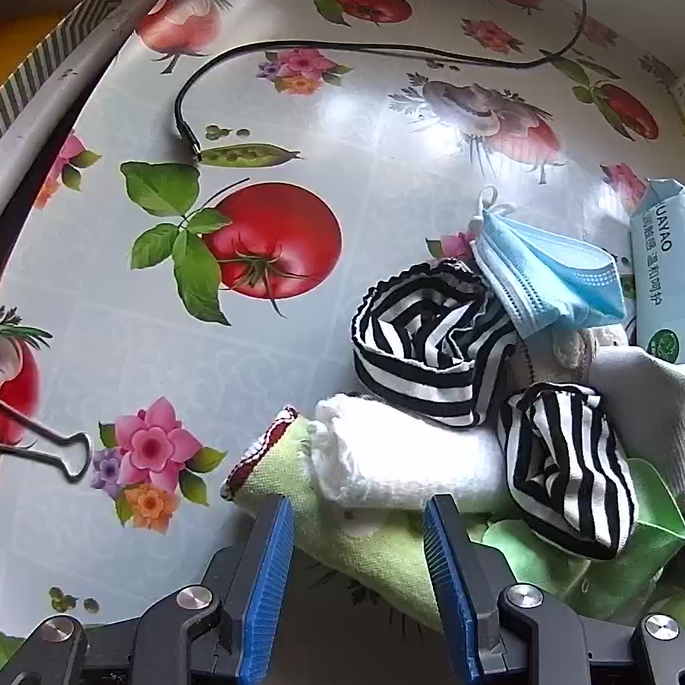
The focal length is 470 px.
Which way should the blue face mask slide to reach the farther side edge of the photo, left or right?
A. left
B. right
A.
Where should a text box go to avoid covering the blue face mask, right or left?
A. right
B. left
B.
